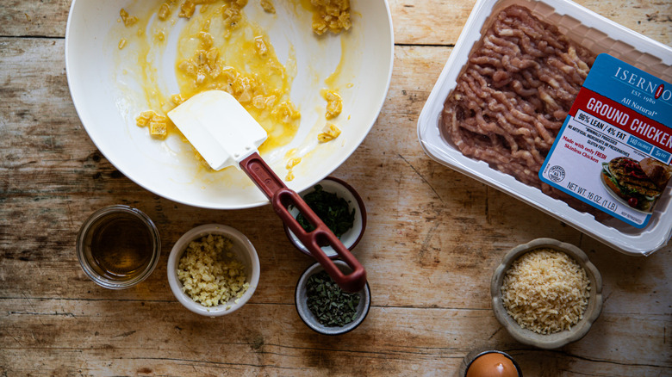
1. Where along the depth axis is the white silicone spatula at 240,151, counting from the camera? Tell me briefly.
From the lens, the white silicone spatula at 240,151 is about 18.8 in away.
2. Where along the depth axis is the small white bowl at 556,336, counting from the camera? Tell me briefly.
From the lens, the small white bowl at 556,336 is about 20.8 in away.
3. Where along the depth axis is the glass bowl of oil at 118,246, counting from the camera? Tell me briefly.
From the lens, the glass bowl of oil at 118,246 is about 21.6 in away.
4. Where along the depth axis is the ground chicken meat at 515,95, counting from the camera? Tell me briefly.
From the lens, the ground chicken meat at 515,95 is about 20.5 in away.
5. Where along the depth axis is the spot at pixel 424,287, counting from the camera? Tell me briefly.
From the lens, the spot at pixel 424,287 is about 22.1 in away.
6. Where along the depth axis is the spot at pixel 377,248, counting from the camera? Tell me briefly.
From the lens, the spot at pixel 377,248 is about 22.1 in away.
